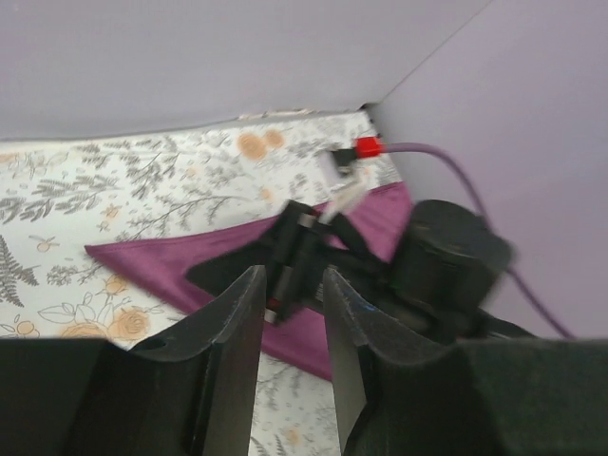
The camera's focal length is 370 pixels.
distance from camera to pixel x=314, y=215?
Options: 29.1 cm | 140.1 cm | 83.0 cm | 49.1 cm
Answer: 29.1 cm
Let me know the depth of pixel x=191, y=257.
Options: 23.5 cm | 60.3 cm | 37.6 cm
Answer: 37.6 cm
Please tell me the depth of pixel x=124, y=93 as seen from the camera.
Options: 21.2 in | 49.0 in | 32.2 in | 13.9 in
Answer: 13.9 in
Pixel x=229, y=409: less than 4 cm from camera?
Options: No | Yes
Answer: No
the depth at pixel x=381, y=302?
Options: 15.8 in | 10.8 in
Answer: 10.8 in
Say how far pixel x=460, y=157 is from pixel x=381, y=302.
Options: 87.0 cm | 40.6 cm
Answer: 40.6 cm
